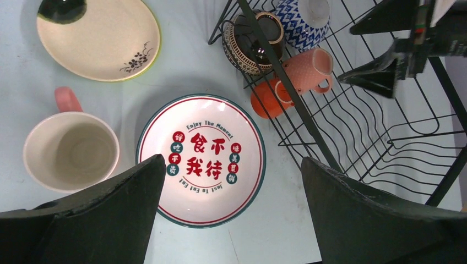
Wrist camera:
Is the blue patterned bowl located at (304,16) on the gripper's right or left side? Reply in plain English. From the hand's current position, the blue patterned bowl located at (304,16) is to the right.
Guess how far the plate located at (201,131) is from the lens. Use mm. Reply in plain English. The depth of the plate located at (201,131) is 375 mm.
how much further forward from the gripper tips to the blue patterned bowl located at (304,16)
Use mm. Reply in plain English. Counting only the direction the gripper points, the blue patterned bowl located at (304,16) is ahead of the jaw tips by 344 mm.
